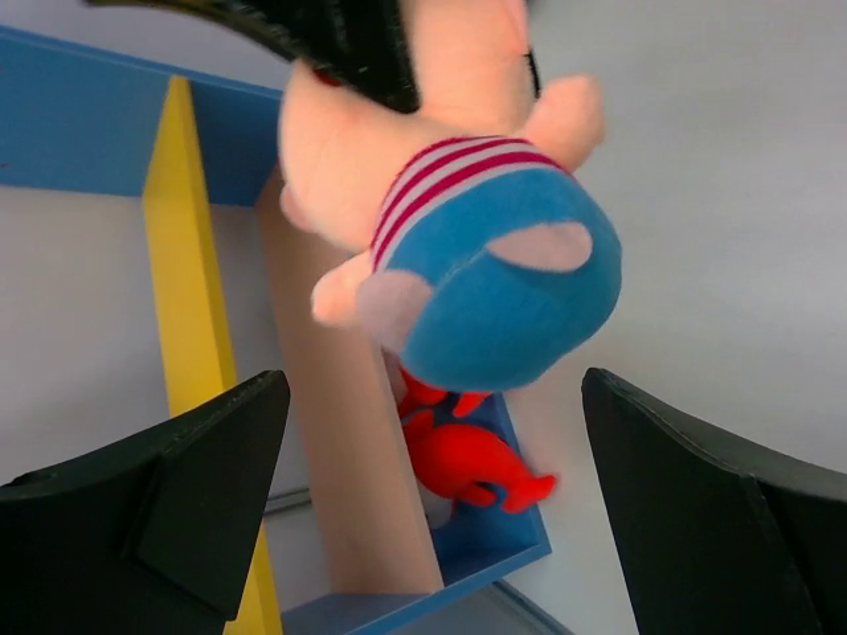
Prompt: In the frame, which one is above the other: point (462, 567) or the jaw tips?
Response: the jaw tips

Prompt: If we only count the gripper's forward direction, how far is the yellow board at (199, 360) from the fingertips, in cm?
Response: 16.5cm

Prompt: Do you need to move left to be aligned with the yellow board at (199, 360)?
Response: yep

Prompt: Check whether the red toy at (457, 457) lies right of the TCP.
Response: yep

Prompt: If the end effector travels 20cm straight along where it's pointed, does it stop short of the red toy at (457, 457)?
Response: nope

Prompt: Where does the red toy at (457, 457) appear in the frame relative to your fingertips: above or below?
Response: below

